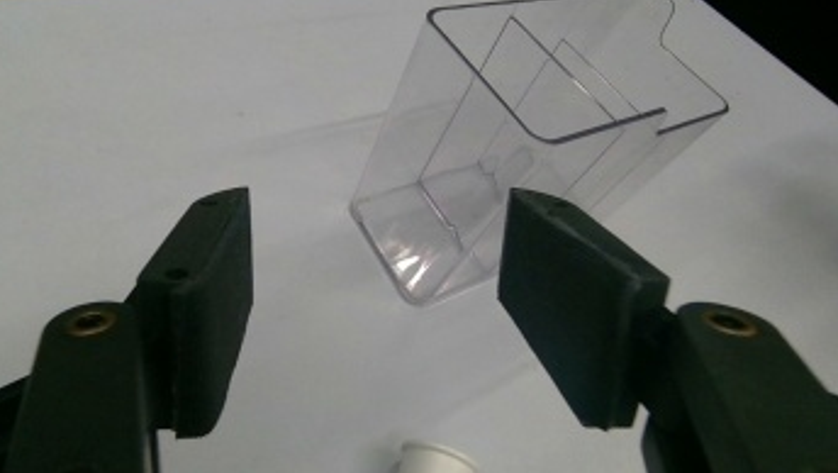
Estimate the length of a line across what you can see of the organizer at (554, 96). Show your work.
Actual size ≈ 15.0 cm
Edge pixels: (352, 204), (661, 33)
Size in pixels = √((661 − 352)² + (204 − 33)²) = 353 px
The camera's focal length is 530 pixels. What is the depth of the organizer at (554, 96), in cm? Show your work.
Distance = focal length × actual size ÷ size in pixels = 530 × 15.0 ÷ 353 = 22.5 cm
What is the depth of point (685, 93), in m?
0.214
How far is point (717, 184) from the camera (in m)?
0.337
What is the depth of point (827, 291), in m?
0.301
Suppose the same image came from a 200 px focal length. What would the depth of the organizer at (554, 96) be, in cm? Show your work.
Distance = focal length × actual size ÷ size in pixels = 200 × 15.0 ÷ 353 = 8.5 cm
